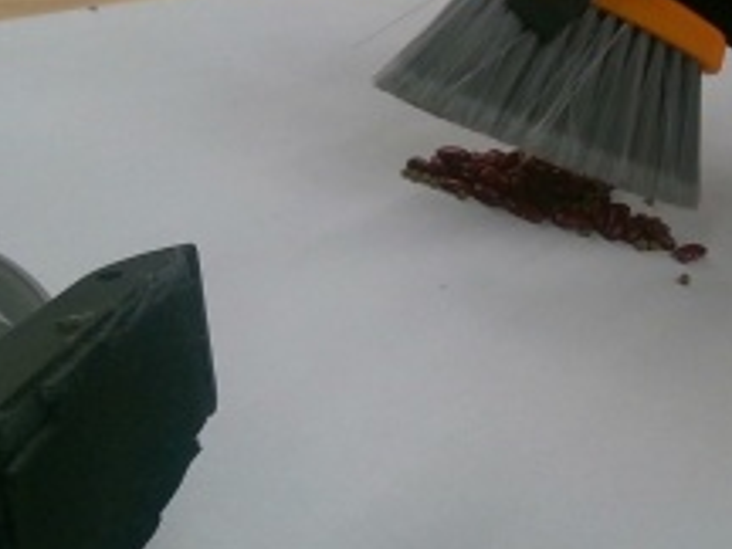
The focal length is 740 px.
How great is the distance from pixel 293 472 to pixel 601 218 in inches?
7.53

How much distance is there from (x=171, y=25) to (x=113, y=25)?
1.18 inches

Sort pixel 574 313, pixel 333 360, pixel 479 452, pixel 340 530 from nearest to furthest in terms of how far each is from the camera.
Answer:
pixel 340 530
pixel 479 452
pixel 333 360
pixel 574 313

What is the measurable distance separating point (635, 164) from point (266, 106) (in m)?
0.186

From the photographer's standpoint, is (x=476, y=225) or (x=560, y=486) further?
(x=476, y=225)

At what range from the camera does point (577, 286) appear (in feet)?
0.944

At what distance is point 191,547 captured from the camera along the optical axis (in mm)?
191

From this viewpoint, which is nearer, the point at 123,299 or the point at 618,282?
the point at 123,299

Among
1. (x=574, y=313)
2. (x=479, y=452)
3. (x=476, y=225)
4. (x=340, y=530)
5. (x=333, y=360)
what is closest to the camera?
(x=340, y=530)

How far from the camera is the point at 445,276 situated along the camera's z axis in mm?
284

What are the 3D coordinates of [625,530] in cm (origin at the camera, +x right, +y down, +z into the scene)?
(7.4, 7.3, 20.1)

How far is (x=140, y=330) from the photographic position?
82 millimetres

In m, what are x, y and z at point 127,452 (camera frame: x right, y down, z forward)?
(-0.023, 0.018, 0.079)

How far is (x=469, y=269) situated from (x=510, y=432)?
3.21 inches

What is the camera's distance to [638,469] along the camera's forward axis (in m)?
0.217

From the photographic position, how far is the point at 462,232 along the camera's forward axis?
310 millimetres

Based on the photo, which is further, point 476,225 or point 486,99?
point 476,225

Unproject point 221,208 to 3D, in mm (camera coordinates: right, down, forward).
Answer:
(-55, -26, 304)

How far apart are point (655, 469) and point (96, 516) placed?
18.7 centimetres

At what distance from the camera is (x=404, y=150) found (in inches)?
14.11

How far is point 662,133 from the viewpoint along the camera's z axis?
283 millimetres

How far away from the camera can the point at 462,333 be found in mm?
259

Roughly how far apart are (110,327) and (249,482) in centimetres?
13.8
